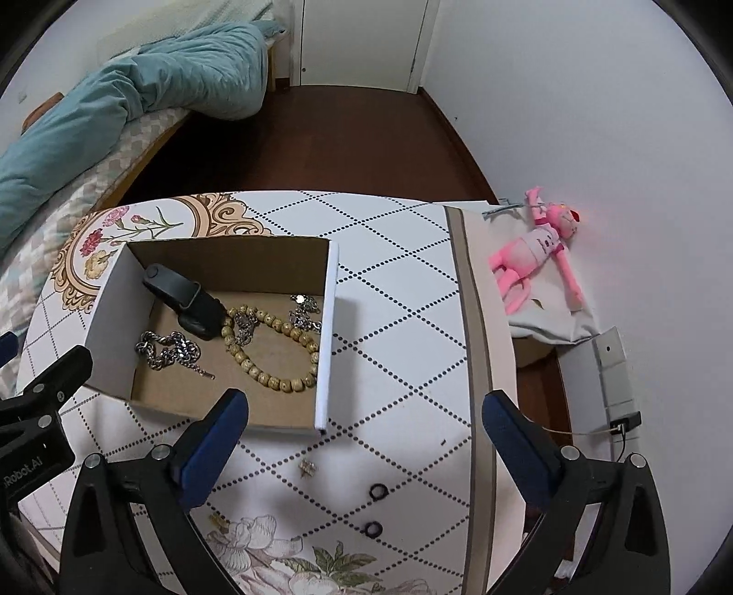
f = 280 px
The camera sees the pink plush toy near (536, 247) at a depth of 23 inches.
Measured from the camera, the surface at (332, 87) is 61 inches away.
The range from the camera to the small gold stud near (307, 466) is 7 inches.
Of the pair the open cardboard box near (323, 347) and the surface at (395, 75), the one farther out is the surface at (395, 75).
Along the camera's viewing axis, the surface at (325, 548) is 6 inches out.
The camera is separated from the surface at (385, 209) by 12 inches.
